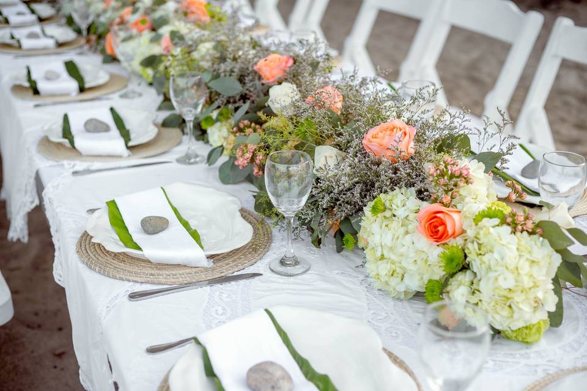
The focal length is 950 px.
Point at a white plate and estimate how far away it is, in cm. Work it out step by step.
Location: (194, 211)
Endpoints: (85, 226), (248, 223)
Span in pixels = √((248 − 85)² + (226 − 223)²) = 163 px
Real span ≈ 28.6 cm
Distance from the camera = focal length × real span ÷ span in pixels = 950 × 28.6 ÷ 163 = 166.7 cm
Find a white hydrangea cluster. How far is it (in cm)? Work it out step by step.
Location: (507, 276)
Endpoints: (468, 233), (547, 316)
Span in pixels = √((547 − 468)² + (316 − 233)²) = 115 px
Real span ≈ 16.2 cm
Distance from the camera = focal length × real span ÷ span in pixels = 950 × 16.2 ÷ 115 = 133.8 cm
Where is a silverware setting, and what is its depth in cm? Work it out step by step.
Location: (189, 286)
Endpoints: (128, 297), (262, 274)
Span in pixels = √((262 − 128)² + (297 − 274)²) = 136 px
Real span ≈ 21.3 cm
Distance from the camera = focal length × real span ÷ span in pixels = 950 × 21.3 ÷ 136 = 148.8 cm
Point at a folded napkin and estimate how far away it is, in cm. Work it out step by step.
Location: (162, 241)
Endpoints: (114, 199), (210, 265)
Span in pixels = √((210 − 114)² + (265 − 199)²) = 116 px
Real span ≈ 19.8 cm
Distance from the camera = focal length × real span ÷ span in pixels = 950 × 19.8 ÷ 116 = 162.2 cm
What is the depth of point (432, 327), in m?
1.173
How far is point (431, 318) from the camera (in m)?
1.185
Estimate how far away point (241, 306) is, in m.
1.476
